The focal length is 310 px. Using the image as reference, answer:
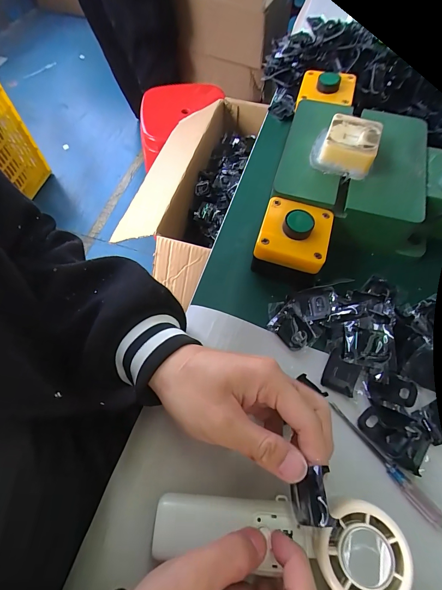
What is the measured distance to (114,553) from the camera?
232 millimetres

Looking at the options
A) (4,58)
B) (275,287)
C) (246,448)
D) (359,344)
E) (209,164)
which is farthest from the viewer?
(4,58)

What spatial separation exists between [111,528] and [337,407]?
21.1cm

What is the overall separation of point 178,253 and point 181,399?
412 millimetres

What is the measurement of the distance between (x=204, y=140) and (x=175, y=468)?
2.253 ft

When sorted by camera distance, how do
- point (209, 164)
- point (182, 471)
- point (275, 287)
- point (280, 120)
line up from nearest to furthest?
point (182, 471)
point (275, 287)
point (280, 120)
point (209, 164)

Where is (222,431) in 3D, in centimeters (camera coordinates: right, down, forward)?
(0.1, 8.5, 19.2)

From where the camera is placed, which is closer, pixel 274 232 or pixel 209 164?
pixel 274 232

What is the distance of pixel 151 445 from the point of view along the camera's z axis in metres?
0.27

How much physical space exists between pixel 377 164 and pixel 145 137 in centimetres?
74.9

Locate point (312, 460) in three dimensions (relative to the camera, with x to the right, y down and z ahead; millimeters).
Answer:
(56, 101, 188)

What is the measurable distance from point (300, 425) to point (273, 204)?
215mm

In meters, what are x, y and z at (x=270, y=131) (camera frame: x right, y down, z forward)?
(0.072, -0.235, 0.440)

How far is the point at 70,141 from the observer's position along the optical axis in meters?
1.70

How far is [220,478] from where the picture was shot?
10.05 inches

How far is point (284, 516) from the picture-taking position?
216 millimetres

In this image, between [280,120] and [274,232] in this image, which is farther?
[280,120]

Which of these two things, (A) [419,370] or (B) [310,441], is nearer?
(B) [310,441]

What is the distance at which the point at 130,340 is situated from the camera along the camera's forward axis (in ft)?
0.74

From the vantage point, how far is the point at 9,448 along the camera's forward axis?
6.81 inches

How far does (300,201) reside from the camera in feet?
1.03

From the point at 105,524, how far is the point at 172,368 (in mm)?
149

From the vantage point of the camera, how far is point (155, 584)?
0.17 metres
